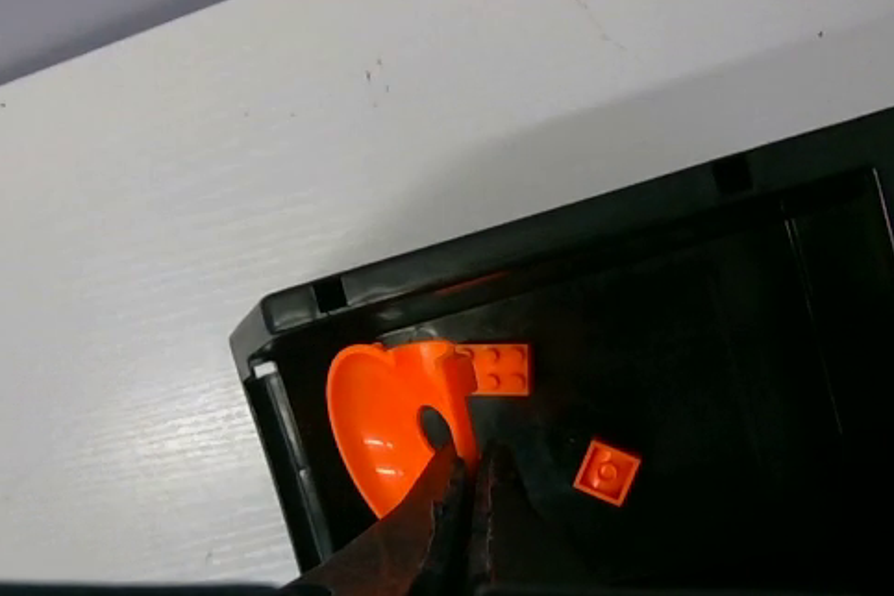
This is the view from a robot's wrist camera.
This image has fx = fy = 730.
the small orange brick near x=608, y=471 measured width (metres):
0.015
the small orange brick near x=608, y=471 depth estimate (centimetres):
22.2
